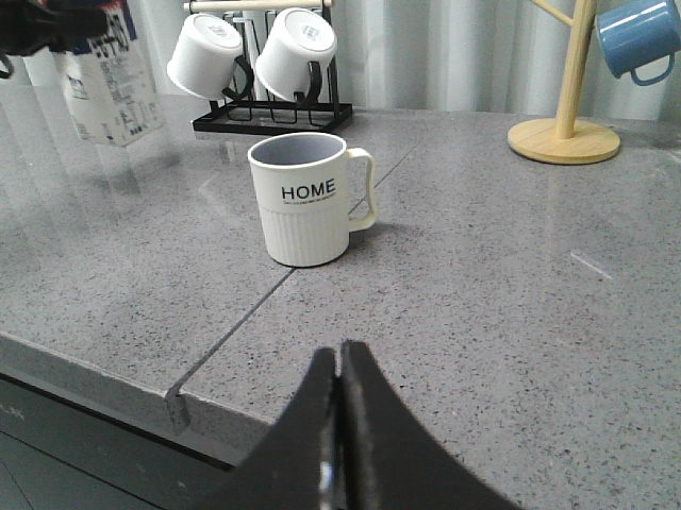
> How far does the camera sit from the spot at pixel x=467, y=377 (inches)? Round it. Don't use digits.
thirteen inches
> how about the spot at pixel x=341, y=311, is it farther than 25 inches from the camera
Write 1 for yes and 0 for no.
0
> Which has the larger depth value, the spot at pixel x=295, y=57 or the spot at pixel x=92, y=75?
the spot at pixel x=295, y=57
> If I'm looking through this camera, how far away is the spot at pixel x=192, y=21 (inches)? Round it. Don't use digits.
twenty-eight inches
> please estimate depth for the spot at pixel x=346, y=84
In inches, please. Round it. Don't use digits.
thirty-five inches
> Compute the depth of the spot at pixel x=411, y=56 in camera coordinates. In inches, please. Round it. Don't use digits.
thirty-two inches
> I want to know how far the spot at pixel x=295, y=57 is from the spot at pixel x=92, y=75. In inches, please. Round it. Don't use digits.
nine inches
